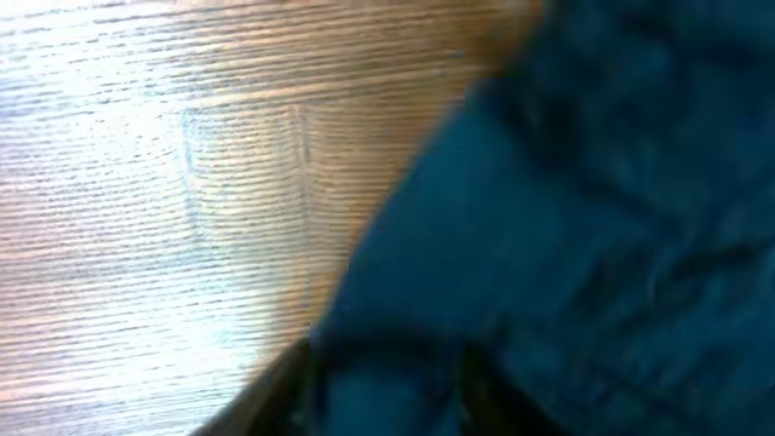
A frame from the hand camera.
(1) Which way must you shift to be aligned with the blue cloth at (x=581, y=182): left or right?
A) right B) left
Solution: A
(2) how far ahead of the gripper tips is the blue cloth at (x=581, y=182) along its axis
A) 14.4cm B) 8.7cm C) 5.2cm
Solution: C
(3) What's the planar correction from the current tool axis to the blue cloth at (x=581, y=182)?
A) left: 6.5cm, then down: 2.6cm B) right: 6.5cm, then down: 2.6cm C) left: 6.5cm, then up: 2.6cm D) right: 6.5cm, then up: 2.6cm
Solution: D
